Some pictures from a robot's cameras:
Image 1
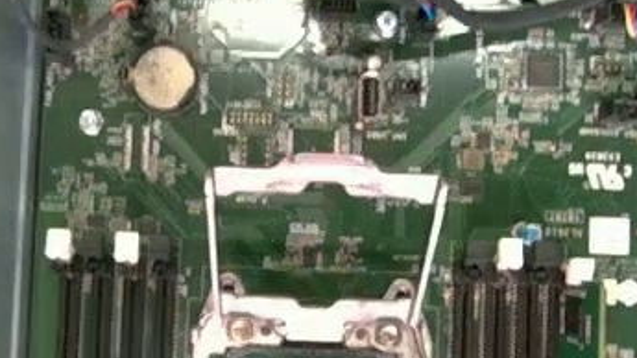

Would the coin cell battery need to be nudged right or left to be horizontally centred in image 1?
right
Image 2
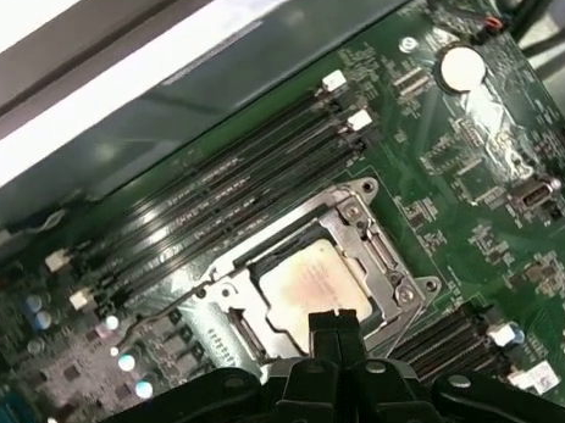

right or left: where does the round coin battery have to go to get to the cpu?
left
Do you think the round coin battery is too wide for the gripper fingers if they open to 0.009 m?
yes
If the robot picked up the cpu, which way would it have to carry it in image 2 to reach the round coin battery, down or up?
up
